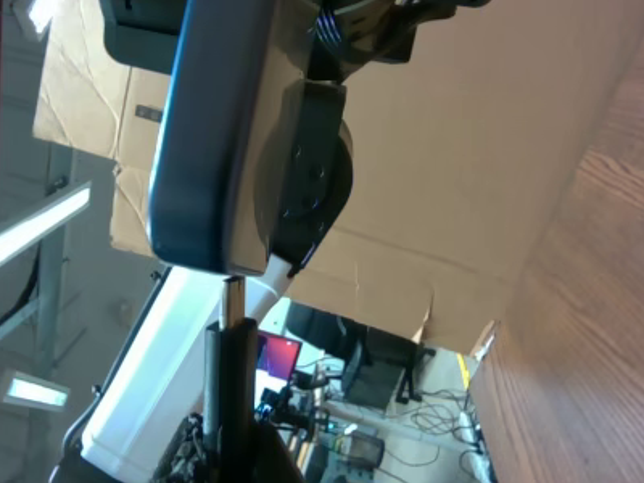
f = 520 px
Input: Looking at this photo, what's the depth of the surface at [622, 131], in inches? Answer in a sentence.
Output: It's 28.3 in away.
Input: Quick one: depth of the surface at [345, 284], in inches? Answer in a sentence.
Output: It's 34.5 in away.
Input: Which of the surface at [385, 136] and the surface at [66, 274] is at the greater distance from the camera? Tell me briefly.
Output: The surface at [66, 274], by depth.
Input: which is nearer, the surface at [367, 187] or the surface at [446, 395]
Answer in a sentence.
Output: The surface at [367, 187] is closest.
Input: Please estimate how far the surface at [66, 274] lies from the surface at [345, 284]. Answer in inches. Tell me briefly.
Output: Straight line: 135.2 in.
Input: Let me know the depth of the surface at [21, 0]. Answer in inches. Tell me briefly.
Output: Looks like 81.3 in.
Input: distance from the surface at [446, 395] to the surface at [385, 136], in inches? Tell me briefly.
Output: 111.0 in
